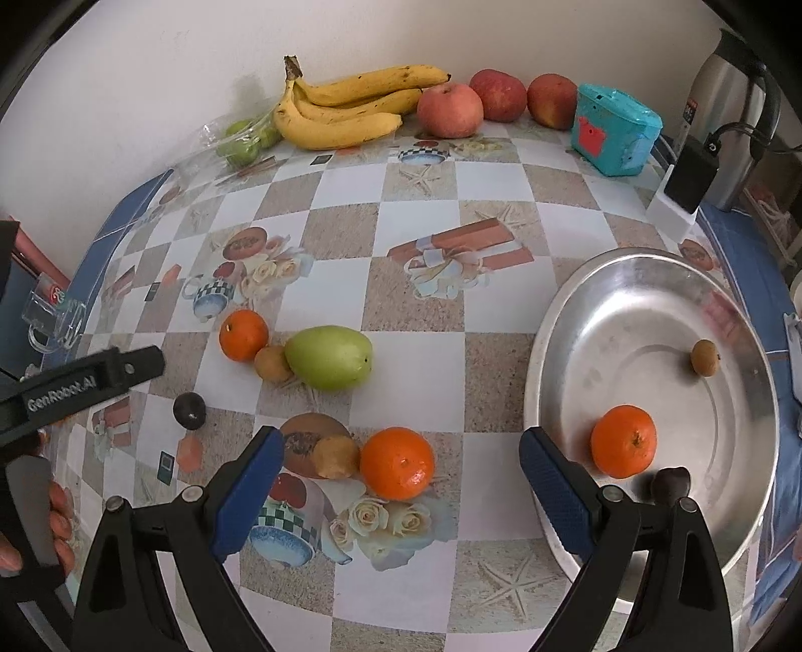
In reality, the larger of the orange at <396, 463> and the dark fruit at <188, 408> is the orange.
Since the orange at <396, 463> won't move, the teal box at <616, 130> must go to the left in the image to meet it.
In image terms, the vertical direction the teal box at <616, 130> must move to reach the dark fruit at <188, 408> is down.
